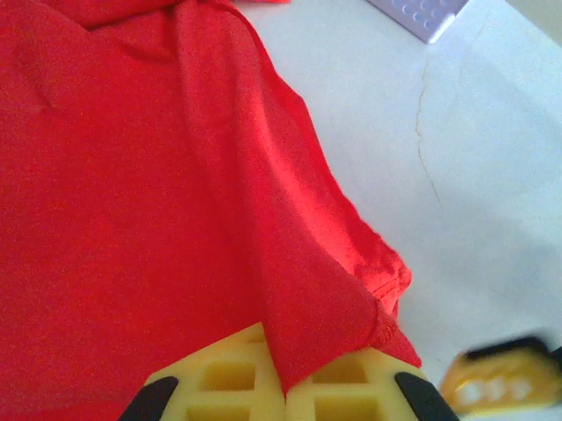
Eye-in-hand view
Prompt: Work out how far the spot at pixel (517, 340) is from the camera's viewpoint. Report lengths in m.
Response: About 0.154 m from the camera.

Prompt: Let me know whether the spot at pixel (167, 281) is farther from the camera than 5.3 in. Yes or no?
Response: yes

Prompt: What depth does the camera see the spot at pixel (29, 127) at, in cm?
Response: It's 27.2 cm away.

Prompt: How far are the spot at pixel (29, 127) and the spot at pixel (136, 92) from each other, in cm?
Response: My estimate is 8.8 cm.

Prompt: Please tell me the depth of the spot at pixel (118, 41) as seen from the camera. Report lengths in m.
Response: It's roughly 0.311 m from the lens.

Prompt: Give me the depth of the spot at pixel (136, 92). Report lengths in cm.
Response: Roughly 30.2 cm.

